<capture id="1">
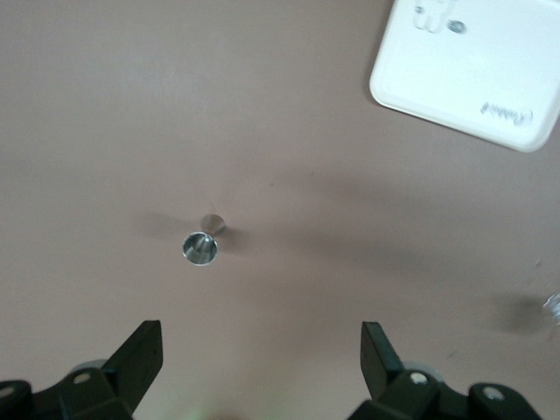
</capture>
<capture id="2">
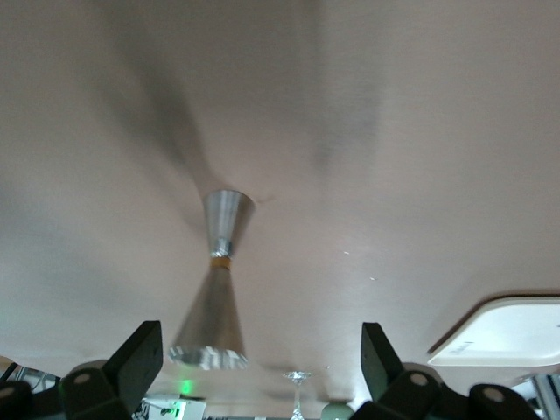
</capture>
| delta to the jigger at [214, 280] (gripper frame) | 3.4 cm to the left, 1.4 cm up, 5.7 cm forward. |
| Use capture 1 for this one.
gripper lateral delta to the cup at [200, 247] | 10.5 cm to the left. |
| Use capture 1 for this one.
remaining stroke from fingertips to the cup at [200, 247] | 31.1 cm. |
